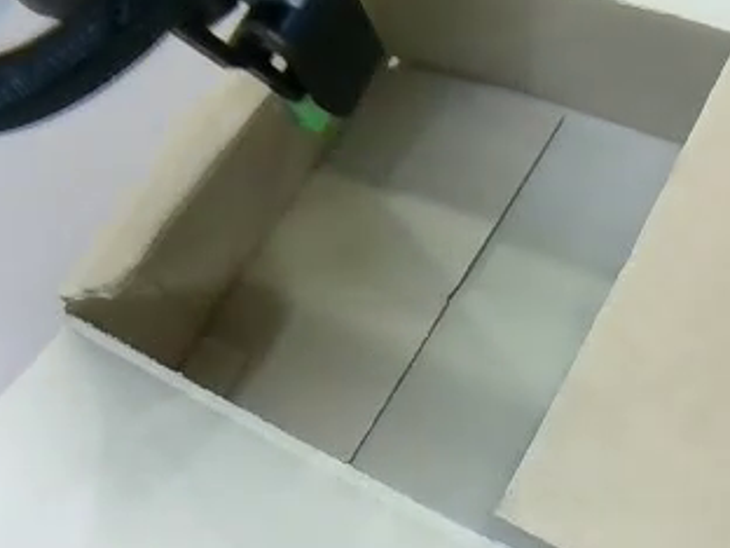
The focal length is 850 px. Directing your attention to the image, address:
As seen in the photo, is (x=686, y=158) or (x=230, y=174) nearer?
(x=686, y=158)

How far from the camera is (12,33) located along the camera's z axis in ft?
2.326

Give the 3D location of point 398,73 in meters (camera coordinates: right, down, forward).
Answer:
(0.019, -0.126, 0.525)

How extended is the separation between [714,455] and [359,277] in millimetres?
249

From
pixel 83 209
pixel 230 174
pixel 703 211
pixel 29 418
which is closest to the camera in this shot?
pixel 703 211

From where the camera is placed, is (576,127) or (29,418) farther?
(576,127)

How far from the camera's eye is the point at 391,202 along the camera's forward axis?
47.6 cm

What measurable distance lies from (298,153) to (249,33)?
0.690ft

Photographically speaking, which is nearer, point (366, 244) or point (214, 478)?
point (214, 478)

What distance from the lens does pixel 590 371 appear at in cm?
25.6

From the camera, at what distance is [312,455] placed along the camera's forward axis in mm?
310

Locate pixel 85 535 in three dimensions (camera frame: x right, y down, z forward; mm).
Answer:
(-110, 97, 307)

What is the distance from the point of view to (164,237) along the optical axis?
0.411 meters

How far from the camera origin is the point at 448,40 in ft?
1.585

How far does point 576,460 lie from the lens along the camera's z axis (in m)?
0.246

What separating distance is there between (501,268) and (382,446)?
11.1 cm

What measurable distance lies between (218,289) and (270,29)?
0.823 feet

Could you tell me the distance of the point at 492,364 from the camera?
41.2 cm

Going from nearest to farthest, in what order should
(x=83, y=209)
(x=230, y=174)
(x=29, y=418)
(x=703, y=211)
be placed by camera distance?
(x=703, y=211) < (x=29, y=418) < (x=230, y=174) < (x=83, y=209)

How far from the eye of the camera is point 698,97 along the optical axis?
1.317ft

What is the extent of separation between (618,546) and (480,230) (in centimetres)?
24.0

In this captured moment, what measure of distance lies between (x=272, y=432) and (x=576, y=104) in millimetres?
265

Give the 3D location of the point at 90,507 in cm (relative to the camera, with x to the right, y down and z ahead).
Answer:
(-11.0, 8.8, 31.6)
